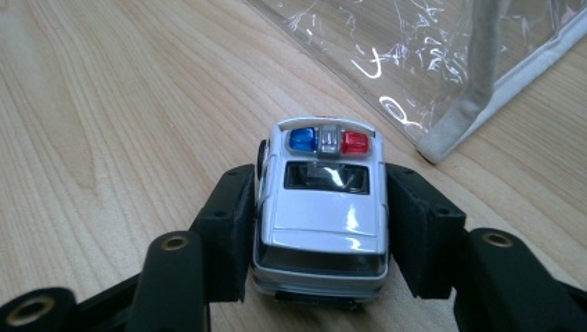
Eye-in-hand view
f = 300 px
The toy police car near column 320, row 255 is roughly 32mm across.
